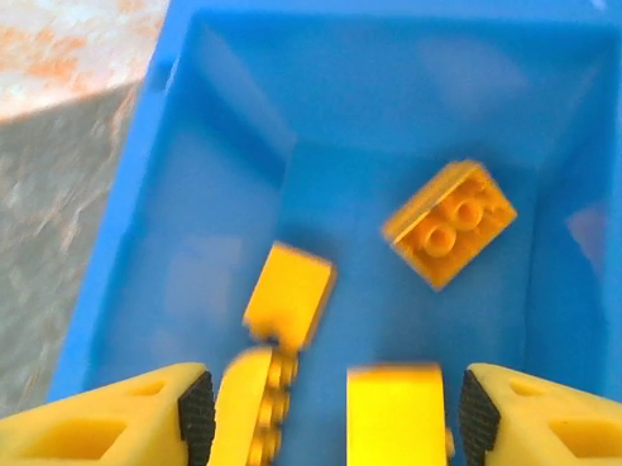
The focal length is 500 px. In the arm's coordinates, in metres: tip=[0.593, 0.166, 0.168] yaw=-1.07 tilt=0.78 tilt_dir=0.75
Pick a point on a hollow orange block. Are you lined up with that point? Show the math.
Hollow orange block: pixel (460, 210)
Where the gripper would land, going straight down: (391, 371)
Gap right in the image ≈ 0.028 m
Gap up in the image ≈ 0.061 m
Image right, in the arm's axes = (cos(yaw), sin(yaw)) = (cos(-1.07), sin(-1.07)) = (0.480, -0.877)
Image up, in the arm's axes = (-sin(yaw), cos(yaw)) = (0.877, 0.480)
Move = gap right × image right + gap up × image up = 0.028 × (0.480, -0.877) + 0.061 × (0.877, 0.480) = (0.067, 0.005) m
Goal = tip + move = (0.593, 0.166) + (0.067, 0.005) = (0.660, 0.171) m
Length of the move = √(0.067² + 0.005²) = 0.067 m
Lined up (within 0.02 m)? 0.067 ≥ 0.02, so no
